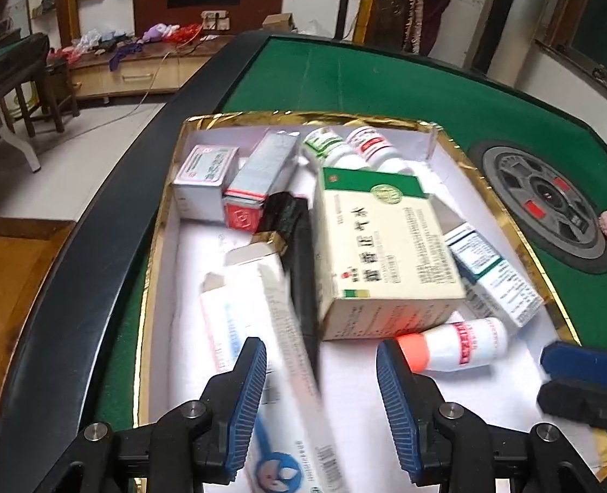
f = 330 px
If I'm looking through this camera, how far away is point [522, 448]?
around 5.6 centimetres
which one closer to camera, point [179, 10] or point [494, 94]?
point [494, 94]
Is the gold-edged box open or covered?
Open
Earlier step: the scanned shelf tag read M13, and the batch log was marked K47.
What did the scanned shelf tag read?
The scanned shelf tag read M13.
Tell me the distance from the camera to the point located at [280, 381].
around 13.1 centimetres
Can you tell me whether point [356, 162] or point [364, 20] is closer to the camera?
point [356, 162]
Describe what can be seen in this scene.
A shallow white box with gold edging holds several small cartons and bottles that look like medicine packaging. Black gripper fingers with blue inner pads reach in from the bottom of the view. Behind it is a room with a pale floor and a low cabinet with assorted items piled on top.
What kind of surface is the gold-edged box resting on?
A green table with a black rim
